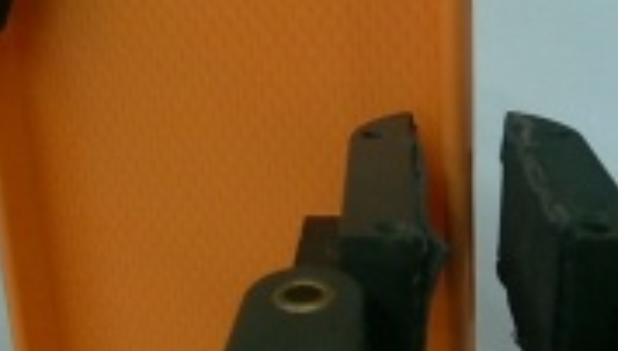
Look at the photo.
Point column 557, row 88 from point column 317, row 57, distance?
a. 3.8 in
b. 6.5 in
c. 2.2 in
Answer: b
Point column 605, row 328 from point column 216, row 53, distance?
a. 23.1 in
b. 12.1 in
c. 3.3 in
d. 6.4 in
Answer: c
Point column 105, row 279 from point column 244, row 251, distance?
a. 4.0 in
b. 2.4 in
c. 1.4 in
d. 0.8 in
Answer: c
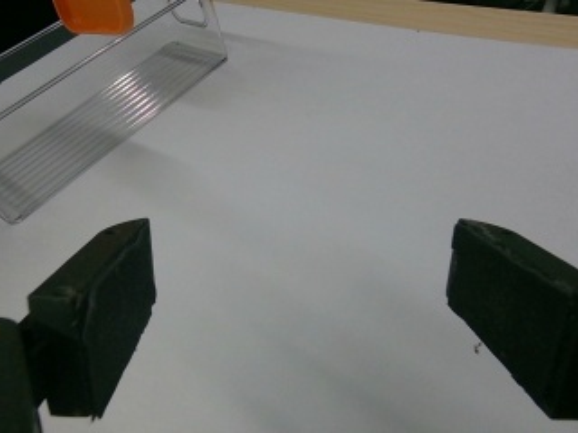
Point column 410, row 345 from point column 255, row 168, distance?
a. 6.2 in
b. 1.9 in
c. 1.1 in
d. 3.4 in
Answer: a
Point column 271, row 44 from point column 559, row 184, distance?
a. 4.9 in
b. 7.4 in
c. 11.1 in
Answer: c
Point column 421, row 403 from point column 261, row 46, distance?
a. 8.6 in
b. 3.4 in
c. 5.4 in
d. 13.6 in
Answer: d
